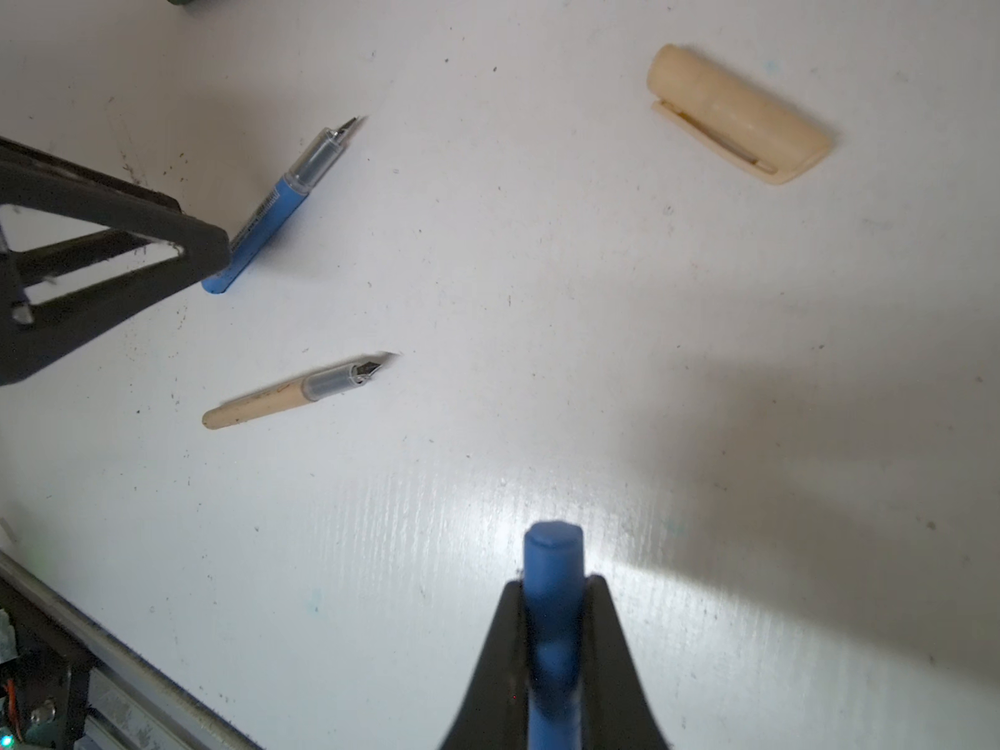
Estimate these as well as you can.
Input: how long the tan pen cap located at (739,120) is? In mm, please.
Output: 56 mm
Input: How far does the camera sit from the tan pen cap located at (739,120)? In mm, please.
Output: 125 mm
